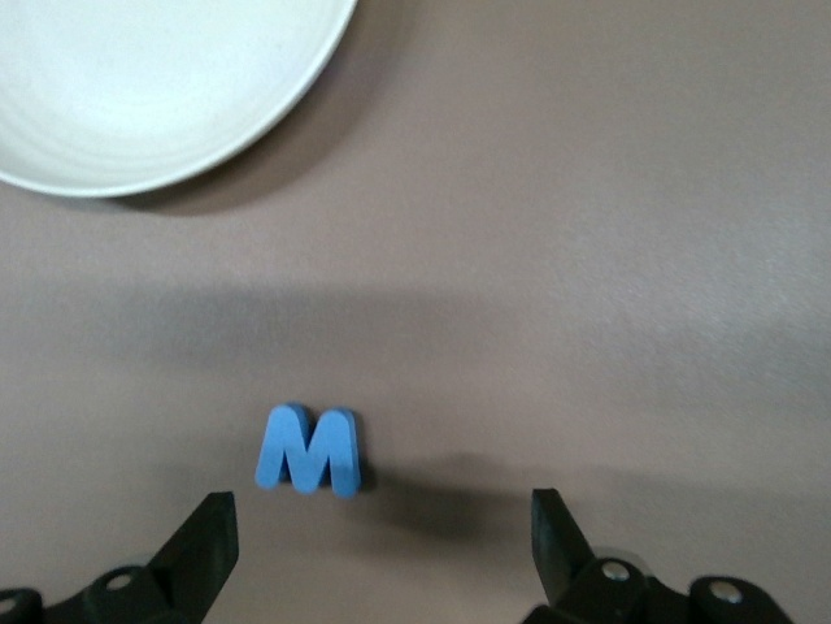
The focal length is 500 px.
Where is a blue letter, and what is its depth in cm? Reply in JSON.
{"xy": [287, 445], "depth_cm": 18.1}
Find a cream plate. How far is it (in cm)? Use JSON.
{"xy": [131, 96], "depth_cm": 19.5}
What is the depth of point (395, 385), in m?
0.186
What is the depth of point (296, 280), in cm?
19.1
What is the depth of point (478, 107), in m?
0.182
